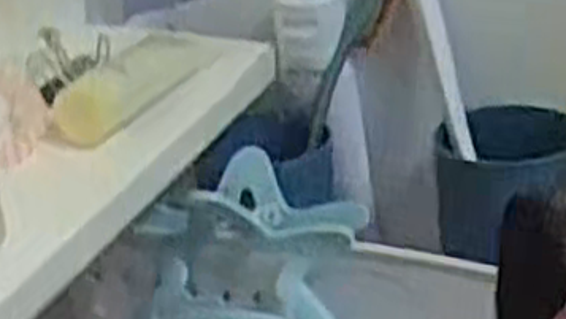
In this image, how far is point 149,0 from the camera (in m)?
0.578

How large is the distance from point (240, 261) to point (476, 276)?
0.325ft

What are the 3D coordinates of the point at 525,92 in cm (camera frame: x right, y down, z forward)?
(10.8, -3.0, 50.8)

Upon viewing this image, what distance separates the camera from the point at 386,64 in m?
0.519

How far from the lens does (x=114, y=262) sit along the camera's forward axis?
0.503 metres

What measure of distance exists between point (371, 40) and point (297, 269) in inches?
4.68

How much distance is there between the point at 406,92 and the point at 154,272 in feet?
0.461

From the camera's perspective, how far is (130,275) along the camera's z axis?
50.5 cm

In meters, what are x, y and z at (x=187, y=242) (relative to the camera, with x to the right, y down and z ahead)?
(-0.040, 0.034, 0.468)

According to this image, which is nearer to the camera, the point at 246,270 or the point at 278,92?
the point at 246,270

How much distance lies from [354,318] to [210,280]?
64mm

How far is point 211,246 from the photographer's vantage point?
0.471 m

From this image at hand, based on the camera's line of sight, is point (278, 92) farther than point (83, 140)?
Yes

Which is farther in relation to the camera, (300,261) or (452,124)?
(452,124)

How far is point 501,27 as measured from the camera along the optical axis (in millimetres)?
503

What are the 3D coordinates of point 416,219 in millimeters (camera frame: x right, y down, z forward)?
(64, 29, 544)

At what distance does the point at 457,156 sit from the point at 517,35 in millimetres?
61

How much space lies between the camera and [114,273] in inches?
19.90

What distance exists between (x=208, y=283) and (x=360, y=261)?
7.1 cm

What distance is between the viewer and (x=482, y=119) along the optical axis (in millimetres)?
516

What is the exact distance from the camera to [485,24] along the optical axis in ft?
1.652
